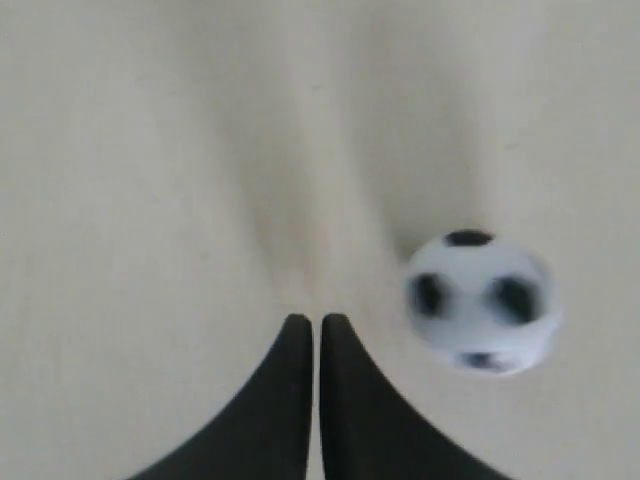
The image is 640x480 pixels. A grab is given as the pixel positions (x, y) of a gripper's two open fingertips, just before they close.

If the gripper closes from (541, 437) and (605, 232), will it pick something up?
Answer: No

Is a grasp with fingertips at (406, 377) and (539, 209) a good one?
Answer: Yes

